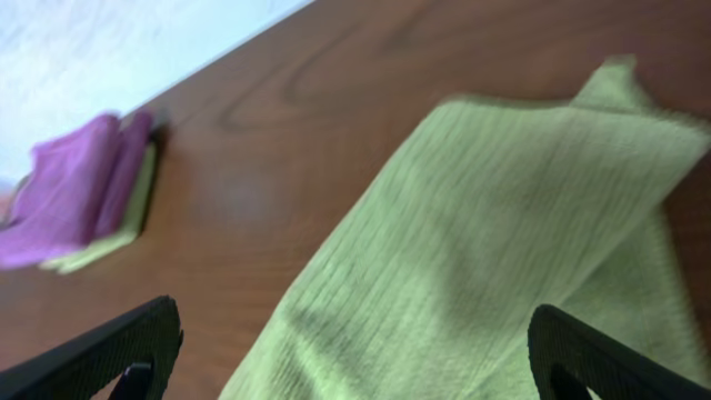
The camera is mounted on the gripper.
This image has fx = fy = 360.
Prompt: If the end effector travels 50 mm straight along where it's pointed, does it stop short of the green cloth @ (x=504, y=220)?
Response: yes

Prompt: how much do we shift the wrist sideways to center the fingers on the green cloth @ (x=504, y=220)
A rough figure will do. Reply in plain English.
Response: I need to move sideways to line up with the green cloth @ (x=504, y=220), and the move is 8 cm right.

